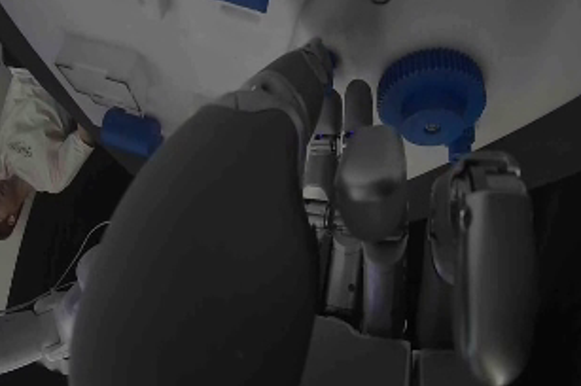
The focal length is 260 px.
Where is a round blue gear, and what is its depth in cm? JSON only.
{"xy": [432, 95], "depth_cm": 11.0}
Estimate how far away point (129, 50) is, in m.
0.156
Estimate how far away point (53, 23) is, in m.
0.139
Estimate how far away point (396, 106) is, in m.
0.130
